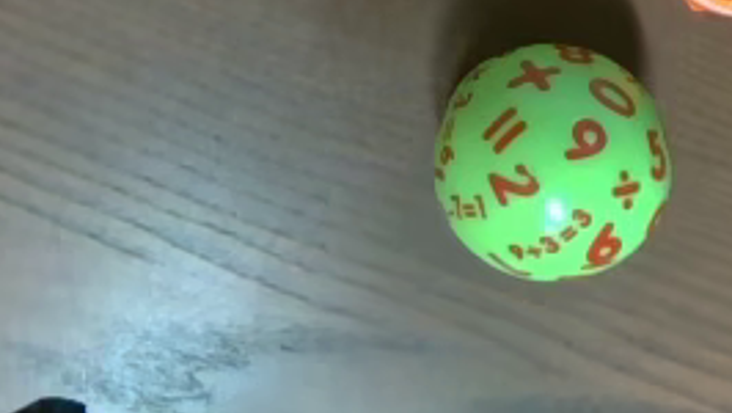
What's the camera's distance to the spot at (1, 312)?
Its depth is about 28.6 centimetres.
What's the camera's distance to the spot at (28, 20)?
Its depth is about 26.9 centimetres.
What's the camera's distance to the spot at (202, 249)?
Its depth is about 28.4 centimetres.
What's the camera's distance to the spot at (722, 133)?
Its depth is about 28.2 centimetres.
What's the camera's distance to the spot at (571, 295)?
Its depth is about 29.2 centimetres.
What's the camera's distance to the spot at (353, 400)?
Its depth is about 29.6 centimetres.
